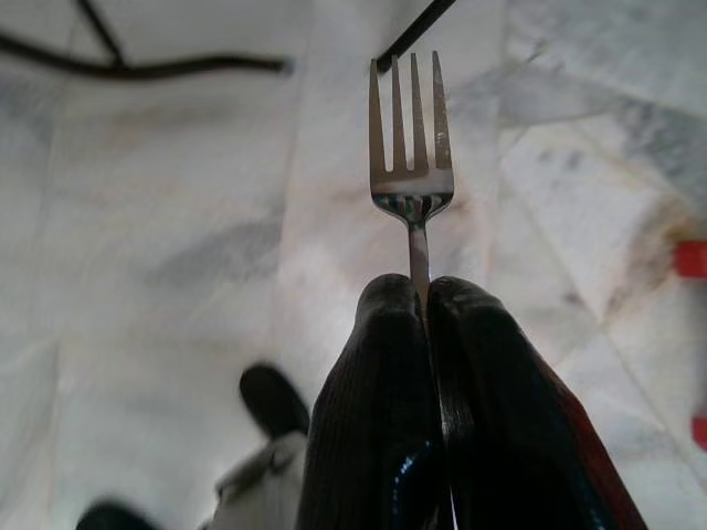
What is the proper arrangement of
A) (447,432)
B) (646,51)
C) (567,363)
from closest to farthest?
(447,432) < (567,363) < (646,51)

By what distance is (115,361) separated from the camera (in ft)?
1.959

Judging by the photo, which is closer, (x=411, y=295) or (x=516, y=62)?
(x=411, y=295)

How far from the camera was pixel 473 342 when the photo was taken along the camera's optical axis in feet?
0.220

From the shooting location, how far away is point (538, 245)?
709 millimetres

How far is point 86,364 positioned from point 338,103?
518 millimetres

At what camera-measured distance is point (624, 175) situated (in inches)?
30.81

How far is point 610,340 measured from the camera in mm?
721

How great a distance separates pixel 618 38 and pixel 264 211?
75.9cm

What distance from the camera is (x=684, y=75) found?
0.851 m

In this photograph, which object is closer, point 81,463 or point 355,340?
point 355,340

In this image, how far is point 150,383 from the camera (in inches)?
23.63

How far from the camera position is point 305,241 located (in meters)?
0.648

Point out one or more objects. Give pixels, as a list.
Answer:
- steel fork (410, 167)

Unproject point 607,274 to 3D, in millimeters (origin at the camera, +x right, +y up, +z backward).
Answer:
(434, -26, -736)

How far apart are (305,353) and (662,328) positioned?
608mm

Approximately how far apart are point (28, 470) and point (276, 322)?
0.369m

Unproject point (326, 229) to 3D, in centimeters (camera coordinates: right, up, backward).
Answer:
(-3.6, 4.5, -65.4)
